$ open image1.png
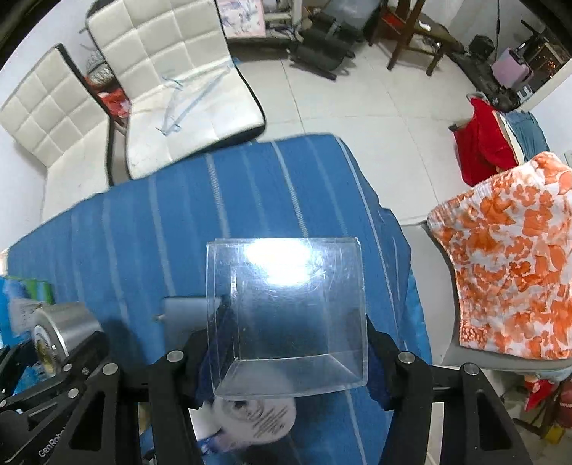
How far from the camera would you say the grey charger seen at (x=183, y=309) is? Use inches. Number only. 6.6
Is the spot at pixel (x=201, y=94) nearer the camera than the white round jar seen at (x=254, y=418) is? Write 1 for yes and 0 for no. 0
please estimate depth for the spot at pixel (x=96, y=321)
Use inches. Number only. 7.3
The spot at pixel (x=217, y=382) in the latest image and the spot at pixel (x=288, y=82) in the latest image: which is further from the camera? spot at pixel (x=288, y=82) in the latest image
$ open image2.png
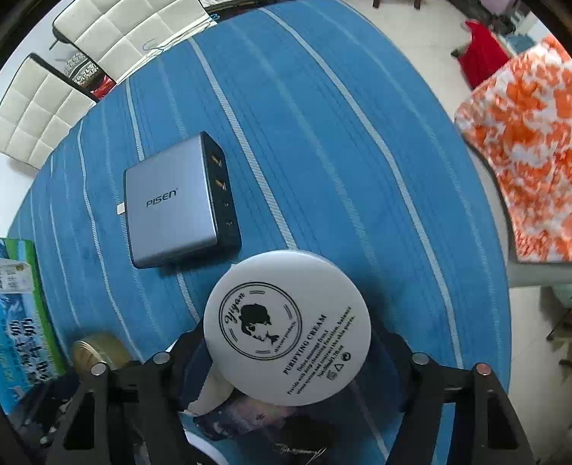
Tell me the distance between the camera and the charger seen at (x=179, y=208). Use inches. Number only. 3.8
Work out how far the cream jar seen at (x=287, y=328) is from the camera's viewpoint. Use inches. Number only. 3.2
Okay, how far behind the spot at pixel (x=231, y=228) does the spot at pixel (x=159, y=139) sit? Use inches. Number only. 0.8
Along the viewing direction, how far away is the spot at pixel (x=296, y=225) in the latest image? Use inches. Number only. 4.6
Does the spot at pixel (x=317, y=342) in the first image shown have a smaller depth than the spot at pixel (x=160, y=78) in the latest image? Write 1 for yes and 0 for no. 1
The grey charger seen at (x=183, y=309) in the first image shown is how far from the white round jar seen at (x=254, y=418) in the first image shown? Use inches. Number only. 4.1
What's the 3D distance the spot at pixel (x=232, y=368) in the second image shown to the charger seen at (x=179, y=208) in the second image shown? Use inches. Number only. 2.9
